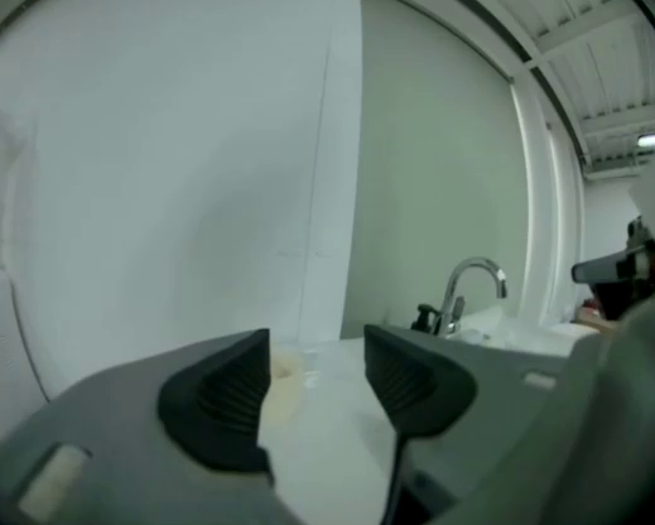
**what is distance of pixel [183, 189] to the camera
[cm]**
32.2 cm

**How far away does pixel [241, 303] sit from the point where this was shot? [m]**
0.413 m

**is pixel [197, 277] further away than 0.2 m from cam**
yes

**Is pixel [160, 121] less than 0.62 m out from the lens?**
yes

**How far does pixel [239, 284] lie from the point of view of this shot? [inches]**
15.9 in

